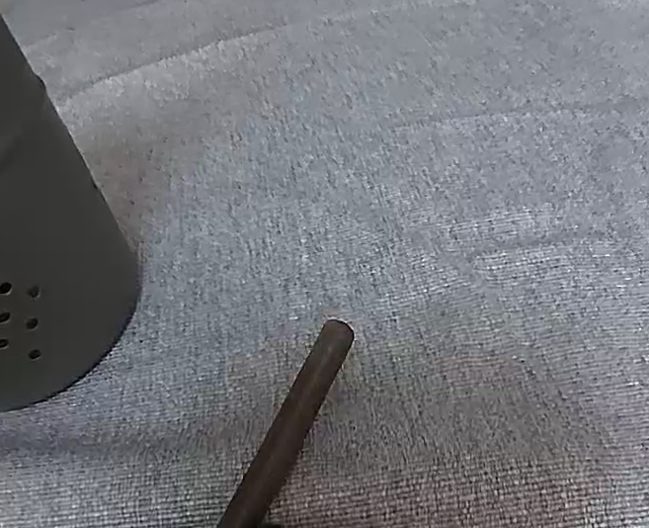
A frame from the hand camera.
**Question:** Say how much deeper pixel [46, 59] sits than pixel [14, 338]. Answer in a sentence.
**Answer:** Seen from the camera, pixel [46, 59] lies further off than pixel [14, 338] by about 0.191 m.

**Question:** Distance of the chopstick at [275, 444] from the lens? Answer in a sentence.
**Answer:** The range from the camera to the chopstick at [275, 444] is 0.131 m.

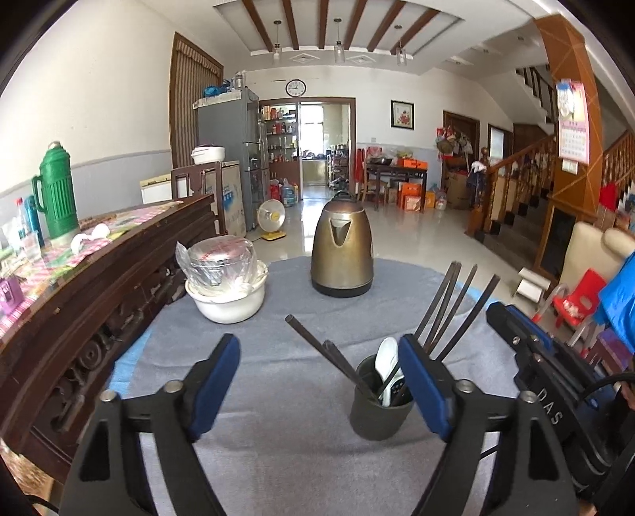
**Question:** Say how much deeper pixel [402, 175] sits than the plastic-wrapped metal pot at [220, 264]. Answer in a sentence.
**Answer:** Seen from the camera, pixel [402, 175] lies further off than the plastic-wrapped metal pot at [220, 264] by about 3.200 m.

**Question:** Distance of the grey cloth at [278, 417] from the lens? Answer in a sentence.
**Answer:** The range from the camera to the grey cloth at [278, 417] is 0.286 m.

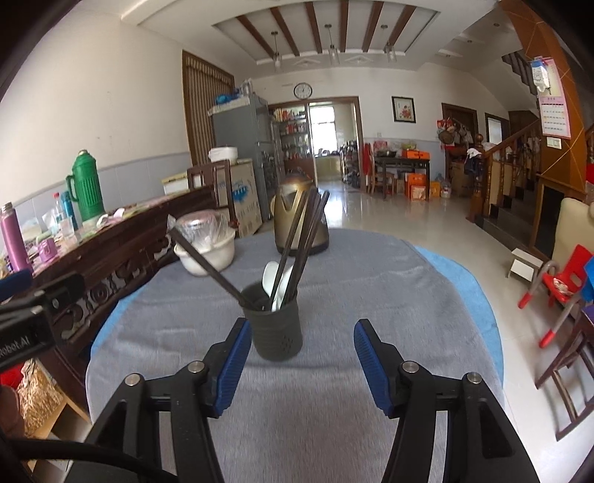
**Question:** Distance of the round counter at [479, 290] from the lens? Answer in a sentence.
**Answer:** The range from the camera to the round counter at [479, 290] is 0.329 m.

